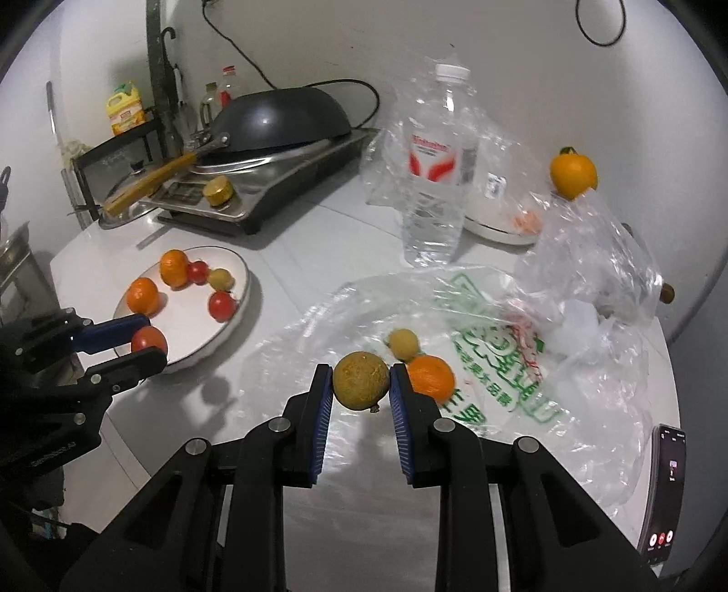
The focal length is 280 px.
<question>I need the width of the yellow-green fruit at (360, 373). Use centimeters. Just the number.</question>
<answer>2.3</answer>
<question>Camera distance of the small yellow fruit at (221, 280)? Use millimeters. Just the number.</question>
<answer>274</answer>
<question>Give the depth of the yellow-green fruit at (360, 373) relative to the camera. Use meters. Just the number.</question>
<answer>0.109</answer>
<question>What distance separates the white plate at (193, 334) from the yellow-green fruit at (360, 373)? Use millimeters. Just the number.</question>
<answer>215</answer>
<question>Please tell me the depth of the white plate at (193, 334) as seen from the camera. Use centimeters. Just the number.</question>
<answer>24.5</answer>
